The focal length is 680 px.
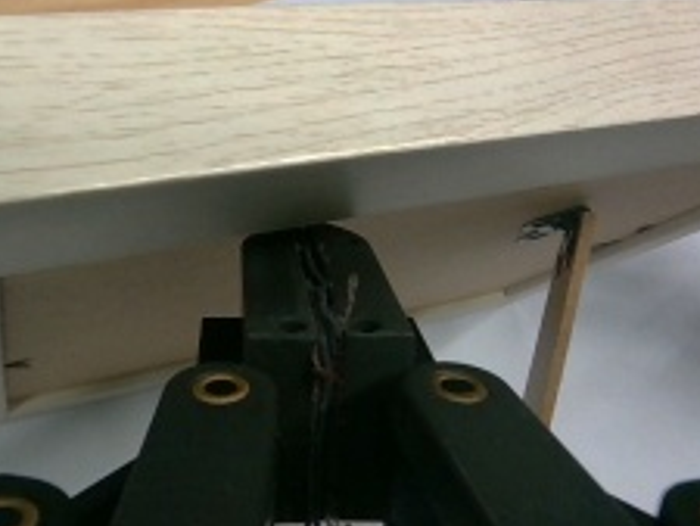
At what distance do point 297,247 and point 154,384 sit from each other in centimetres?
17.5

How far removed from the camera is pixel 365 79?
0.101 meters

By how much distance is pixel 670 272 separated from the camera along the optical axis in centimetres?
38.8

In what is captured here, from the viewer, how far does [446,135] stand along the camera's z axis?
0.332 ft

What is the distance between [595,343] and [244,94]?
283 millimetres

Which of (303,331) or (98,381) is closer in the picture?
(303,331)

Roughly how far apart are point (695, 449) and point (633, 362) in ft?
0.142

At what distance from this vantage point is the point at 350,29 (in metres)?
0.104

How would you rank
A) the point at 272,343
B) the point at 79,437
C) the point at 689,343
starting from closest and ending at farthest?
the point at 272,343
the point at 79,437
the point at 689,343

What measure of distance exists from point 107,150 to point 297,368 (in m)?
0.035

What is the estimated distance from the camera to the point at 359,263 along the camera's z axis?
0.093 meters

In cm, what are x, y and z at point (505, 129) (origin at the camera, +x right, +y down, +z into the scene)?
(2.3, -2.0, 10.7)

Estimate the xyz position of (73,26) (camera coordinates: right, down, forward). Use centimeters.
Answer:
(-3.7, -3.1, 8.5)

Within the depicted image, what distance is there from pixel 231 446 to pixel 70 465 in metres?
0.186

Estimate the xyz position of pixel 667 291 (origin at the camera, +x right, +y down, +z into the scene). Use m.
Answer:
(0.160, 0.014, 0.377)

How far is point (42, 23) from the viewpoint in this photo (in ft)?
0.272

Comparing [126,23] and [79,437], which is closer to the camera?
[126,23]

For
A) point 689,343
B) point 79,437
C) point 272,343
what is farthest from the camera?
point 689,343

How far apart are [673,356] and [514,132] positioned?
278 mm

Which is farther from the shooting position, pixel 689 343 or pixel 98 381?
pixel 689 343

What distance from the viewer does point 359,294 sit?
87mm

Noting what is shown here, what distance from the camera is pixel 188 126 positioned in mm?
85

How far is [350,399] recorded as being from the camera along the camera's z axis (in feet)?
0.262
